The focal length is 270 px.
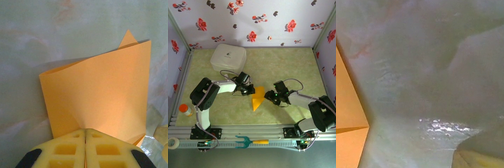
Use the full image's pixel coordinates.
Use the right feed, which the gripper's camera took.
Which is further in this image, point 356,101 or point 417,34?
point 356,101

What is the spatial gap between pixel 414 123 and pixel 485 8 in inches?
1.88

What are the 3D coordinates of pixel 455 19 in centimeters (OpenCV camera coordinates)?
(1.0, -1.8, 7.8)

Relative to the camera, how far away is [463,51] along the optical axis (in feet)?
0.264

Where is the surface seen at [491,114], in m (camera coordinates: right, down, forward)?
(0.021, 0.009, 0.084)

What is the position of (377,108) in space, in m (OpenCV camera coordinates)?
(-0.016, 0.009, 0.107)

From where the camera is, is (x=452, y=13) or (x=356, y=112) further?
(x=356, y=112)

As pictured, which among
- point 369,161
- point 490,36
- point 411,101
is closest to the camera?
point 490,36

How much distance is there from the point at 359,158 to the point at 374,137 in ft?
0.056

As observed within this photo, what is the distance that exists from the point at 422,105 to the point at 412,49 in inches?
0.79

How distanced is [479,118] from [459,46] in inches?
0.91

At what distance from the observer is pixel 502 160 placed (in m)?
0.088

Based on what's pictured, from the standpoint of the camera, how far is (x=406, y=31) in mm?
87

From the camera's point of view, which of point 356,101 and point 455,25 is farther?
point 356,101

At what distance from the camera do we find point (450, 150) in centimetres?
9.7

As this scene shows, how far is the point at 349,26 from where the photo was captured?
0.097 m

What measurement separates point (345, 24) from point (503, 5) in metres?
0.056

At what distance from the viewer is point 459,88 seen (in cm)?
8.6

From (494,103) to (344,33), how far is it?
0.189 feet

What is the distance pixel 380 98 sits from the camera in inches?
4.09

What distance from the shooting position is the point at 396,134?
10.7 cm

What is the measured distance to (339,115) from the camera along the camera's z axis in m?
0.119

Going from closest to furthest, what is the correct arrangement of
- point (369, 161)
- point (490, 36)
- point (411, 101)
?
point (490, 36)
point (411, 101)
point (369, 161)
